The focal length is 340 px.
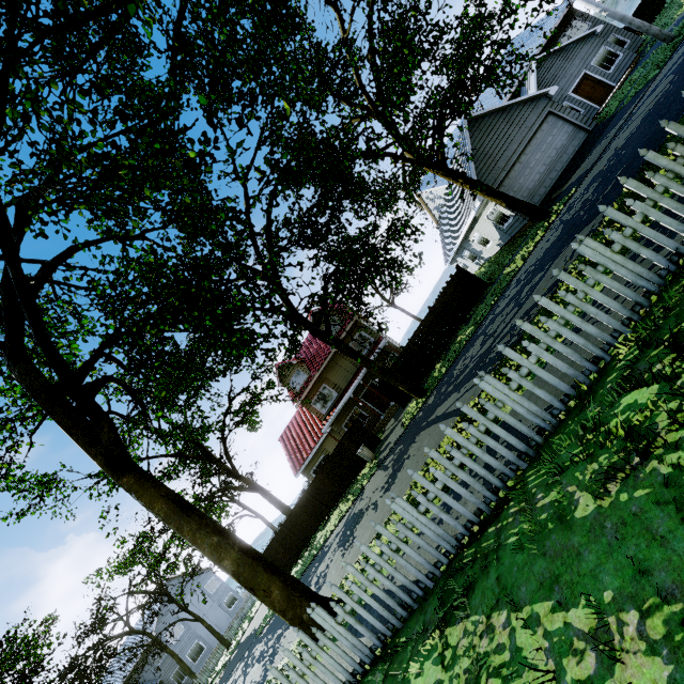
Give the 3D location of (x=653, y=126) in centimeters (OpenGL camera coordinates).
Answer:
(859, 594, -943)

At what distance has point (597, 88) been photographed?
22578 mm

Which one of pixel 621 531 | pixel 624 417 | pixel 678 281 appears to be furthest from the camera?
pixel 678 281

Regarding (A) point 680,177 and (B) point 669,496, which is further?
(A) point 680,177

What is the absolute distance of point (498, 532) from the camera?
388 centimetres

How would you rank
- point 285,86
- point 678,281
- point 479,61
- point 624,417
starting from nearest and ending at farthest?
point 624,417 → point 678,281 → point 285,86 → point 479,61

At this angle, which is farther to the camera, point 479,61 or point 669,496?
point 479,61

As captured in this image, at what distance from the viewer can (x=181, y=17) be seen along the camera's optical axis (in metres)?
13.0

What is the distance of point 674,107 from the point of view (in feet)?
28.6

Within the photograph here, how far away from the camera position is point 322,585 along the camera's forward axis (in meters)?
11.4

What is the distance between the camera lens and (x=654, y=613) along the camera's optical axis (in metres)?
1.92

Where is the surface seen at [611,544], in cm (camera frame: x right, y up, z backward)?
(192, -144, -243)

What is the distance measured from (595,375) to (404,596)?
3.77 metres

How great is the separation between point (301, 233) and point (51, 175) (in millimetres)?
10780

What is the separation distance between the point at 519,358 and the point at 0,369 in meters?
20.8

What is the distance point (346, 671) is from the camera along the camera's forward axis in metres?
4.75

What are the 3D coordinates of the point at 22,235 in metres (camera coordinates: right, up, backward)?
(-10.00, 3.33, -10.72)

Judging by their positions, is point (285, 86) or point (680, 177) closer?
point (680, 177)

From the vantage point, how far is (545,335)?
4.19m

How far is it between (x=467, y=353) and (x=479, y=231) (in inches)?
556

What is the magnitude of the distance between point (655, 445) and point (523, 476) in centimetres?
181

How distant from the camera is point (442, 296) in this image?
20.0 metres

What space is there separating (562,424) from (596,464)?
107cm
